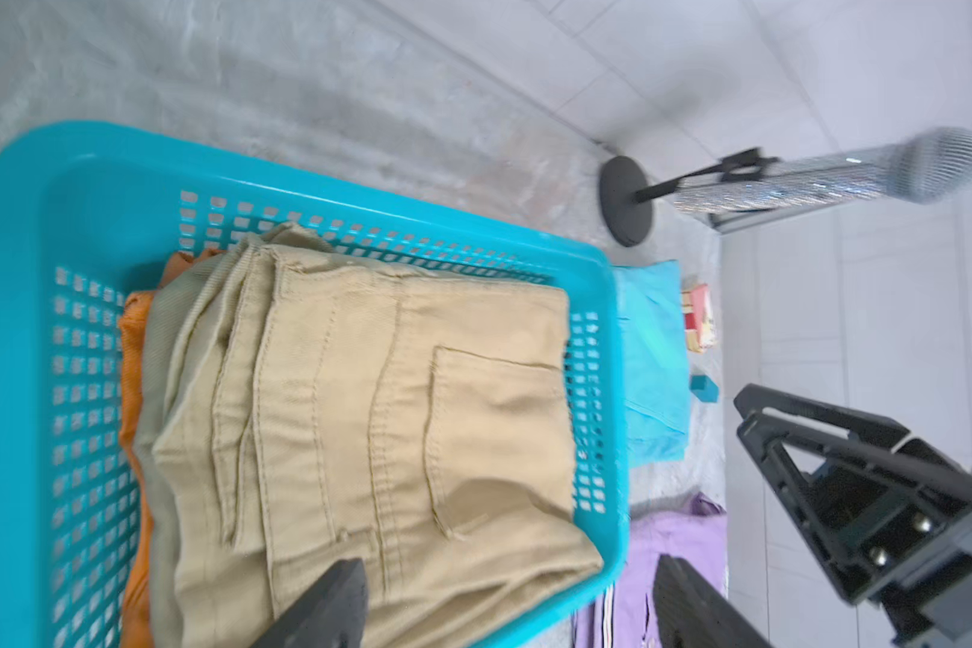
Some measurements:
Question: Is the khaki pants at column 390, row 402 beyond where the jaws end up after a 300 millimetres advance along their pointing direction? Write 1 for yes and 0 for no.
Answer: 0

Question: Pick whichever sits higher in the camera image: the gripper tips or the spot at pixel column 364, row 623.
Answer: The gripper tips are higher in the camera image.

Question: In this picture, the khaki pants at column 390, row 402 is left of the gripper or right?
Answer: Left, as far as I can tell.

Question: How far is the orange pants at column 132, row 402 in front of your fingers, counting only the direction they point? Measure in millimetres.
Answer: About 97 millimetres along the axis.

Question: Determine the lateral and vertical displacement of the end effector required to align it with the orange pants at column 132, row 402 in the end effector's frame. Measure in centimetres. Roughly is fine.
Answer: Move 19 centimetres left and 3 centimetres down.

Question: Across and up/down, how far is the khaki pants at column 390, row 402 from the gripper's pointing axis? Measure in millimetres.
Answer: You'd move 82 millimetres left and 63 millimetres down.

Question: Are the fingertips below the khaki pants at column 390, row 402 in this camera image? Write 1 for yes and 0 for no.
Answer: 1.

